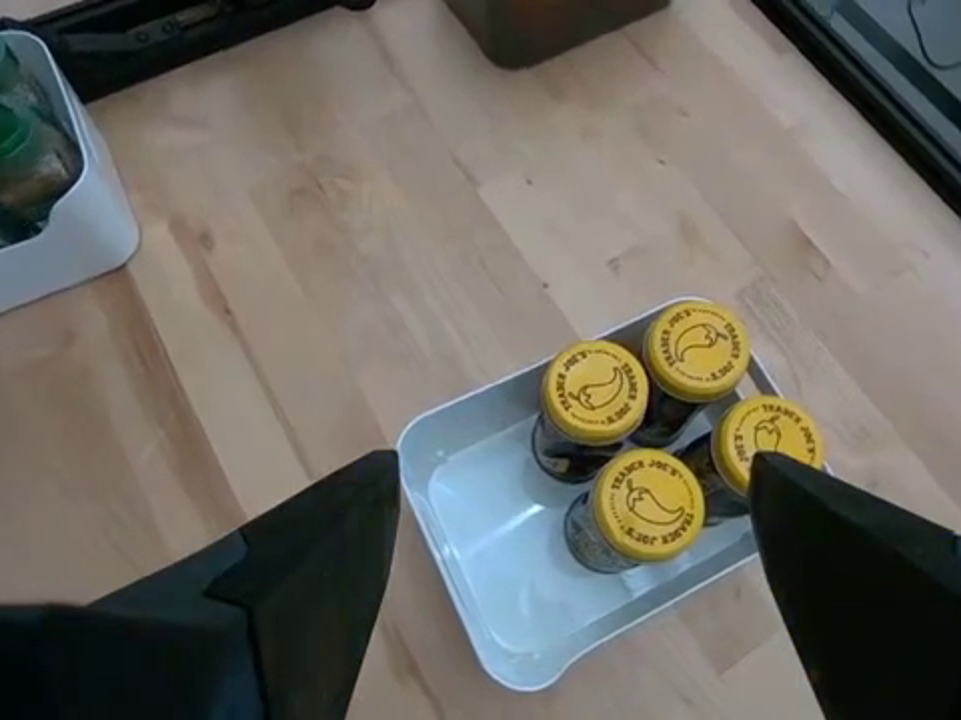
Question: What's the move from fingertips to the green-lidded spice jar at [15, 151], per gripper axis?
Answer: left by 275 millimeters, up by 43 millimeters and forward by 262 millimeters

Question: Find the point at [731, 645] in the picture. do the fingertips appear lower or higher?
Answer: higher

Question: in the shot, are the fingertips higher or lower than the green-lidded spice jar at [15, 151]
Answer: lower

